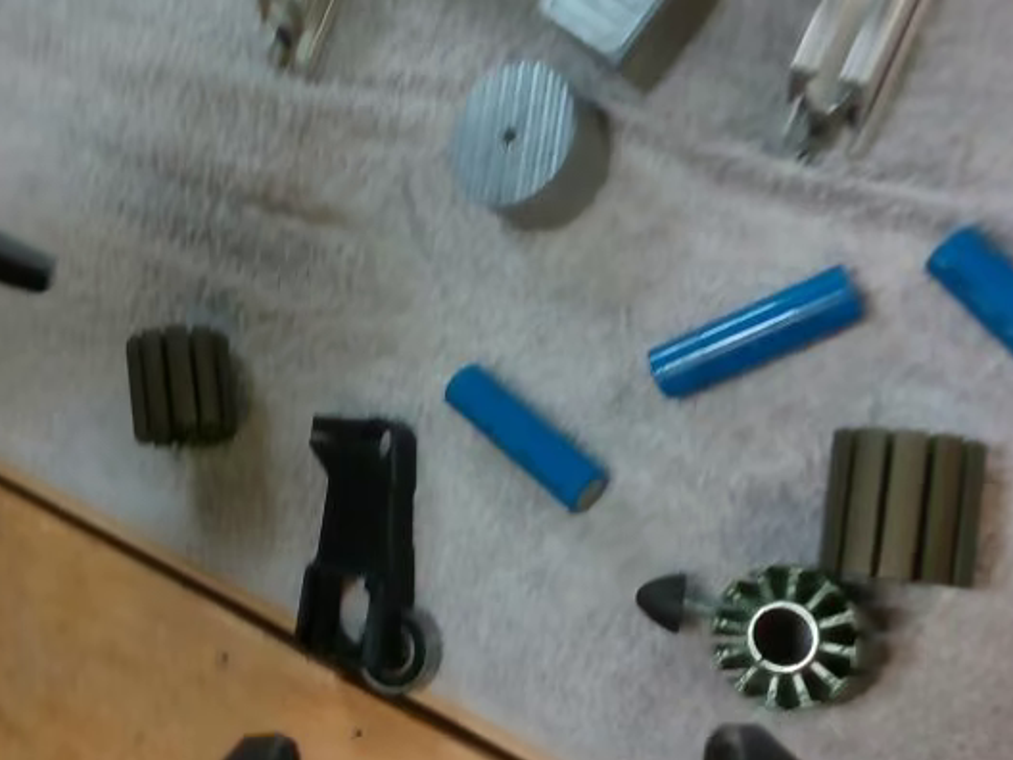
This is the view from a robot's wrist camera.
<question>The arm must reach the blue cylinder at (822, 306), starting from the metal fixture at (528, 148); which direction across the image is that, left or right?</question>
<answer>Right.</answer>
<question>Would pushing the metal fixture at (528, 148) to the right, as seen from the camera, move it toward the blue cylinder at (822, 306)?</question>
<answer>Yes.</answer>
